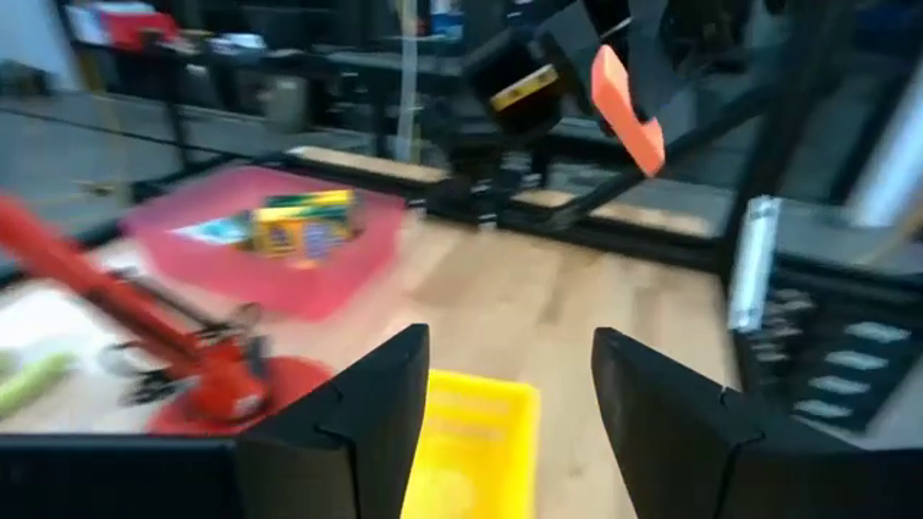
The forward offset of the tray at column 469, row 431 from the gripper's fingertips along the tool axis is 193 millimeters.
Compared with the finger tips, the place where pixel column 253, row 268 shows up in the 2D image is higher.
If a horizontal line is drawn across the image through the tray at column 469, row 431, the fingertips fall above it.
